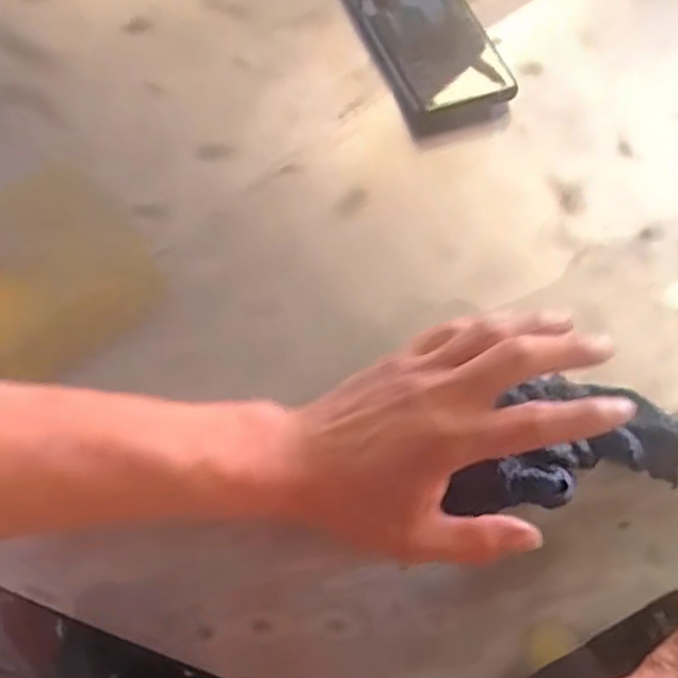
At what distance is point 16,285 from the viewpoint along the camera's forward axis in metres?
0.522

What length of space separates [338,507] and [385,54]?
1.203 feet

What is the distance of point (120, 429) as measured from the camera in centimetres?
34.6

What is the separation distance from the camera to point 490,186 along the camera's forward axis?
0.529 metres

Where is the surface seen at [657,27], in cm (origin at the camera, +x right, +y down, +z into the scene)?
(24.6, -23.3, 61.8)

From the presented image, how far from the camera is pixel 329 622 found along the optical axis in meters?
0.419

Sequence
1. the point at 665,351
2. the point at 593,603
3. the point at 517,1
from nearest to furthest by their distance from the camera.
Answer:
1. the point at 593,603
2. the point at 665,351
3. the point at 517,1

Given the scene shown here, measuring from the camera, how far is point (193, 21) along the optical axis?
1.962ft

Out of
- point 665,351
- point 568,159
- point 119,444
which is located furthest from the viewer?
point 568,159

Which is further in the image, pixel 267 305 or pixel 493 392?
pixel 267 305

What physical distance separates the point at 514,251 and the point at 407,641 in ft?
0.867

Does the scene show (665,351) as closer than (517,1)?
Yes

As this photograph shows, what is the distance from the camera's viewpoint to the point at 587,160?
547 millimetres

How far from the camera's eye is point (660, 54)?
23.72 inches

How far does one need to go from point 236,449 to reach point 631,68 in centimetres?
43.4

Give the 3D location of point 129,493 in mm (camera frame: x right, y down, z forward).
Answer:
(-97, 72, 337)

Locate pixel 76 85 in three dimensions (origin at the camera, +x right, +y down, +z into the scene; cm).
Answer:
(-18.9, -17.6, 58.5)

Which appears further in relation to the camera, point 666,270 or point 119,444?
point 666,270

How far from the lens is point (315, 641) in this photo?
41.7 cm

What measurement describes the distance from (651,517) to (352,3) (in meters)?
0.436

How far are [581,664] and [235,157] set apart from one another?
1.302 ft

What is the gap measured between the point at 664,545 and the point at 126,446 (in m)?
0.318

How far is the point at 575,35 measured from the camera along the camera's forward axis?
60.8cm
